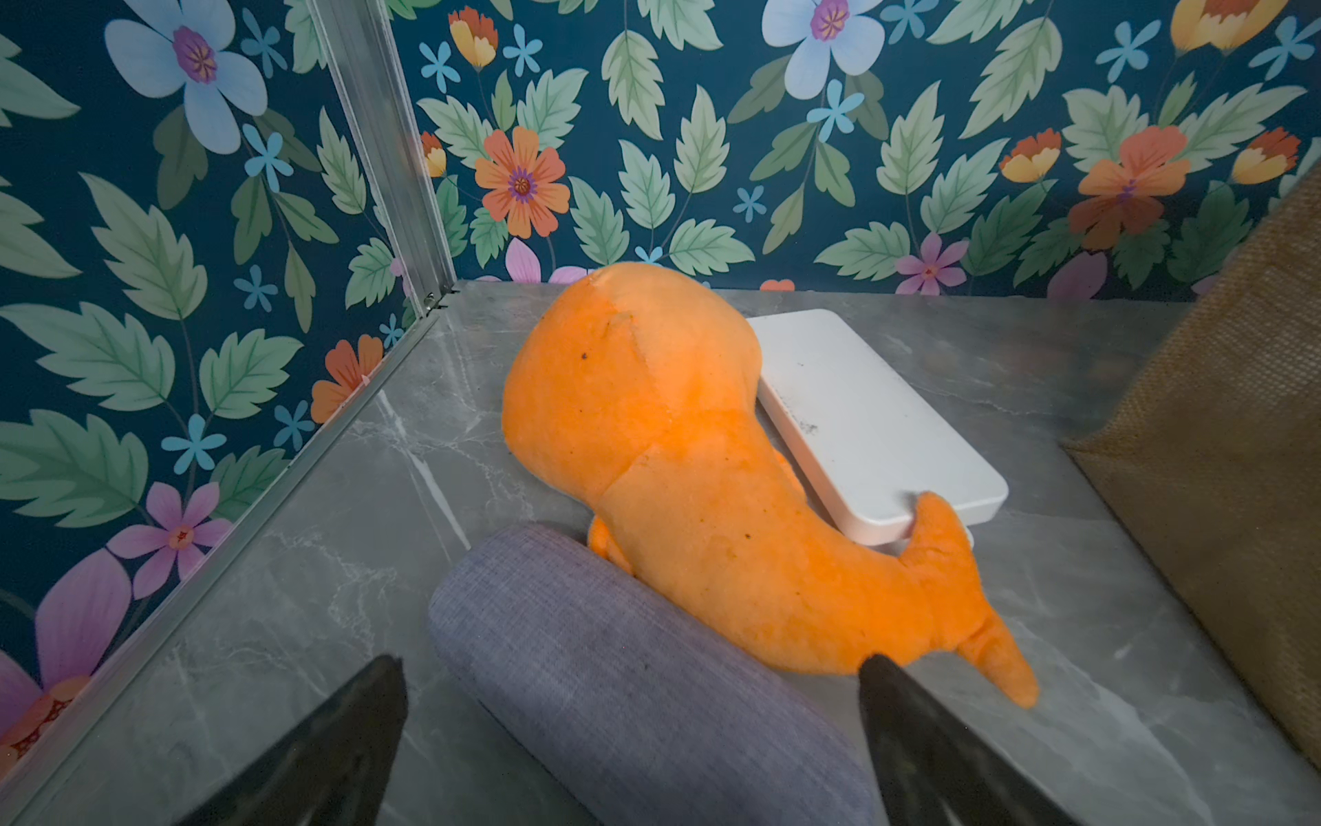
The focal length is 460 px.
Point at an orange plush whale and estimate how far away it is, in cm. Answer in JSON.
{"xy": [680, 466], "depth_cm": 17.6}
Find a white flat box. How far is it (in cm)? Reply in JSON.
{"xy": [871, 421], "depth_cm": 20.5}
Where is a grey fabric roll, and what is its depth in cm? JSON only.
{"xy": [607, 679], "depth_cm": 14.6}
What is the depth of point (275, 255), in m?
0.321
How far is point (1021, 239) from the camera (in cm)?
38.5
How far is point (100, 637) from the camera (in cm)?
23.4
